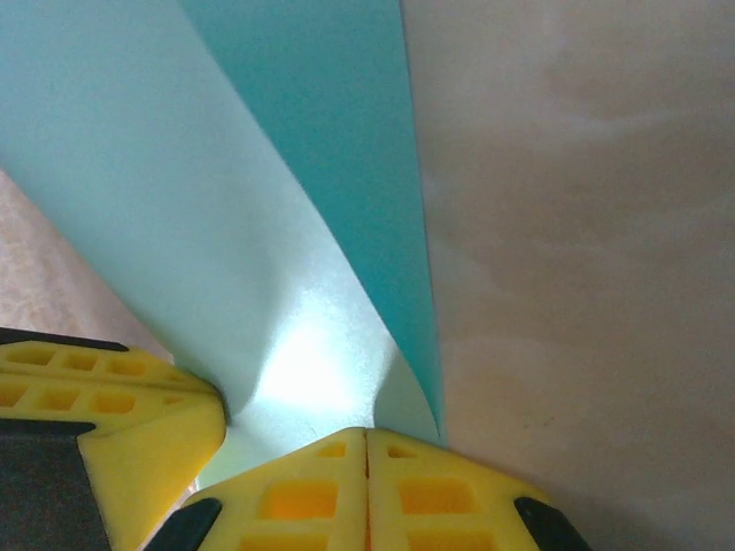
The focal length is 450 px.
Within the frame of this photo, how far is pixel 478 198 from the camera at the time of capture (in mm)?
60

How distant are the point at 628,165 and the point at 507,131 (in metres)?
0.014

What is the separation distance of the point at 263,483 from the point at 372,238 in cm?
4.1

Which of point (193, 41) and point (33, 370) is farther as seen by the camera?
point (33, 370)

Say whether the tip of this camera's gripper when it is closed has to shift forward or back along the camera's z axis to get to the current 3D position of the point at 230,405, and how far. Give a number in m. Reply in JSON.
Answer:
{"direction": "forward", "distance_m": 0.038}

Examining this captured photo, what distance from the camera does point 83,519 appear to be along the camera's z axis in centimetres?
10.0

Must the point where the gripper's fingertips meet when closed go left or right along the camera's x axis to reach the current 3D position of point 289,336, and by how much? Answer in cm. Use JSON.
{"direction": "left", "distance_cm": 1.7}

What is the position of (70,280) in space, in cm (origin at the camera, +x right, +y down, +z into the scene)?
(-13.0, 0.0, 19.6)

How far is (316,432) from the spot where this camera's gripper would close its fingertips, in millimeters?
18

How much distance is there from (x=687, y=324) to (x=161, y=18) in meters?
0.100

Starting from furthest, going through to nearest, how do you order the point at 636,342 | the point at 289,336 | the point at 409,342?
the point at 289,336 > the point at 409,342 > the point at 636,342

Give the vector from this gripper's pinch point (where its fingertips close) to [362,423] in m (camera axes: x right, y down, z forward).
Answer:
(-0.002, -0.006, 0.000)

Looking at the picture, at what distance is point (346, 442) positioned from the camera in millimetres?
82

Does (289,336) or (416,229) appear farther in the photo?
(289,336)

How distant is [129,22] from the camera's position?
0.093 metres

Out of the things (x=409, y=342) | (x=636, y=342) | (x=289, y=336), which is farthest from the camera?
(x=289, y=336)

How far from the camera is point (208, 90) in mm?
85

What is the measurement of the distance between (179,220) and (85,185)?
60mm

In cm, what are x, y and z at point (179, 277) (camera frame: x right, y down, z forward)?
(-5.1, -0.1, 12.2)

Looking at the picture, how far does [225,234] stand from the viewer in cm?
9.9

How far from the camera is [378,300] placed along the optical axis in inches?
3.02

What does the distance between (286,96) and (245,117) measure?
1.2 centimetres

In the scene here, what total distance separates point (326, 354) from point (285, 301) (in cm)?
1.4

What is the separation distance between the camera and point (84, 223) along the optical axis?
15.7 centimetres

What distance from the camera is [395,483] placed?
0.068 metres

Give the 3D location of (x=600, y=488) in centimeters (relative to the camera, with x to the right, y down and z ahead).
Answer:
(3.3, 2.9, 6.3)

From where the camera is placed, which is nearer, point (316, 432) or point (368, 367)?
point (368, 367)
